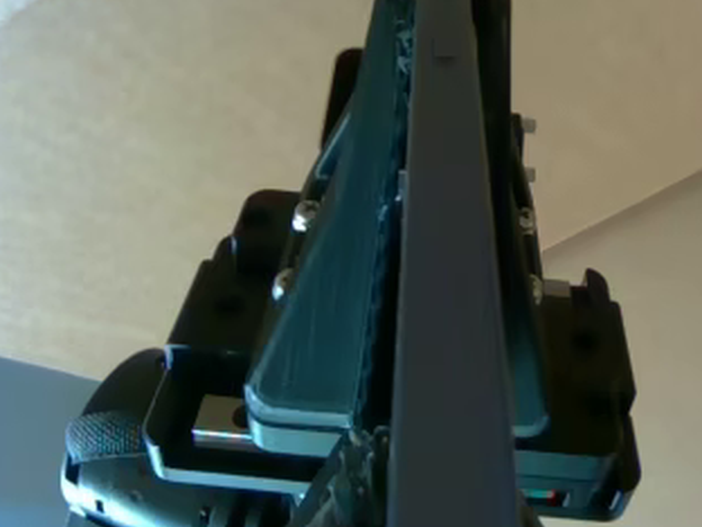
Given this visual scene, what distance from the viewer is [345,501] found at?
78mm

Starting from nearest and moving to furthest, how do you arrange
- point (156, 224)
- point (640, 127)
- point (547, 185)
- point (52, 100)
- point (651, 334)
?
1. point (52, 100)
2. point (156, 224)
3. point (640, 127)
4. point (547, 185)
5. point (651, 334)

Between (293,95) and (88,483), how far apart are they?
365 mm

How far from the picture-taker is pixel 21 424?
2.615m

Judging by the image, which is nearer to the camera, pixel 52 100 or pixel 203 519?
pixel 203 519

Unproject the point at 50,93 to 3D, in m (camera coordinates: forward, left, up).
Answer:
(0.484, 0.190, 0.110)

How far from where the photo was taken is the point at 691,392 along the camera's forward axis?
0.858 m

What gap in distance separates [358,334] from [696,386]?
855mm

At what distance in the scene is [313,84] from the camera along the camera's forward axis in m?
0.536

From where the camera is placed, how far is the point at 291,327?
0.128 m

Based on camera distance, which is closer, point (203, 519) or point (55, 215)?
point (203, 519)

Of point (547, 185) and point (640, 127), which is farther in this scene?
point (547, 185)

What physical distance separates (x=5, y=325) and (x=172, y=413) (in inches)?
24.29

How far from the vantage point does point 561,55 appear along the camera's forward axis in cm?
58.8

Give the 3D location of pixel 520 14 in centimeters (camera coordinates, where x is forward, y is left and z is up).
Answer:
(53.3, -13.0, 18.9)

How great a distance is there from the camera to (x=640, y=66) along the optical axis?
0.632 m

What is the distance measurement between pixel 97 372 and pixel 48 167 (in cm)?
35.5

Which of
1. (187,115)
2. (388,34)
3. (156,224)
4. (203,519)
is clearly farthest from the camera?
(156,224)

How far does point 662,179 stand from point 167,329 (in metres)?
0.595

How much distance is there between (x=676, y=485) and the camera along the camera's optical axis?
0.840m

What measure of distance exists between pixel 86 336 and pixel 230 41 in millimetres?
405

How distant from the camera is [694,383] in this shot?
0.859 metres

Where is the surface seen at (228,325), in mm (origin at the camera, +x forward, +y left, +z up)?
(172, 27, -14)
